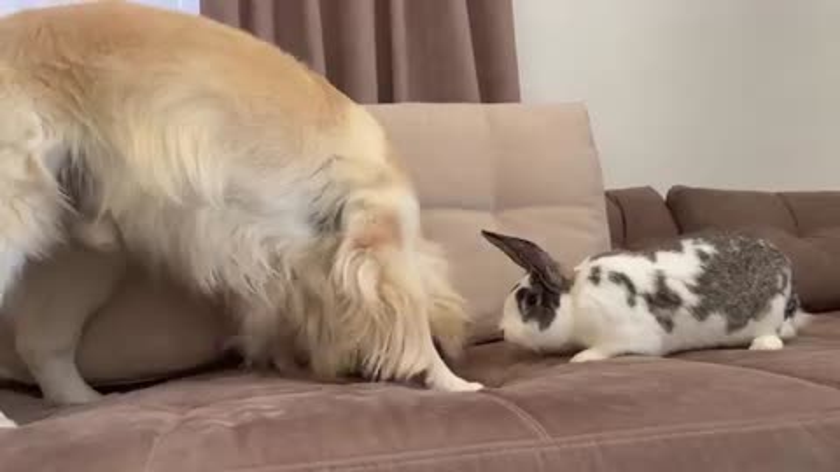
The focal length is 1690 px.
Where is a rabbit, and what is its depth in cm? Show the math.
Pixel: (653, 298)
Endpoints: (506, 305), (793, 294)
Size in pixels = √((793 - 506)² + (305 - 294)²) = 287 px
Physical size ≈ 39.0 cm
Distance from the camera = focal length · physical size / size in pixels = 1690 · 39.0 / 287 = 229.7 cm
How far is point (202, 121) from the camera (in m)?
2.100
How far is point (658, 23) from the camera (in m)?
3.338
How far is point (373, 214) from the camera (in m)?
2.157
